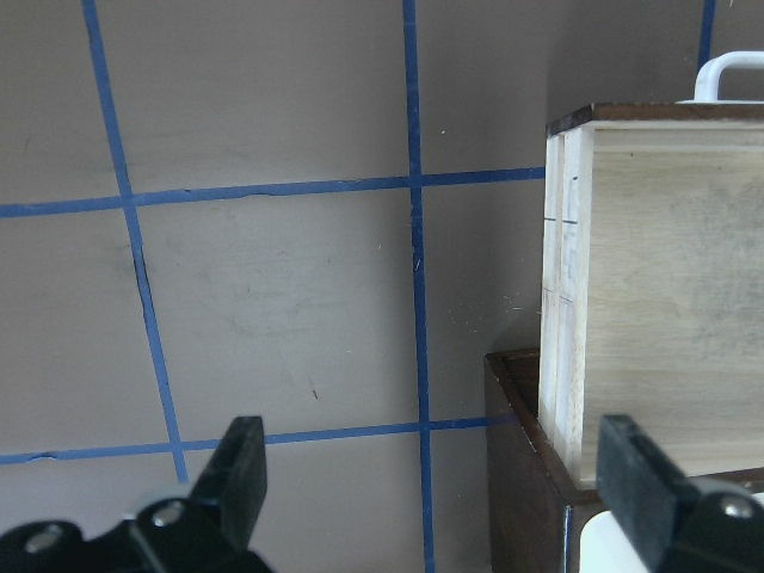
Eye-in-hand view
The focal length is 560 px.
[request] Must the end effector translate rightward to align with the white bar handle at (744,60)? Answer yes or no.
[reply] Yes
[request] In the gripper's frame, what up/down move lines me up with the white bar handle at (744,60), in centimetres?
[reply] Up: 13.3 centimetres
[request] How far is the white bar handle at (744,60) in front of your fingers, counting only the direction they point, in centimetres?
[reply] 20.2 centimetres
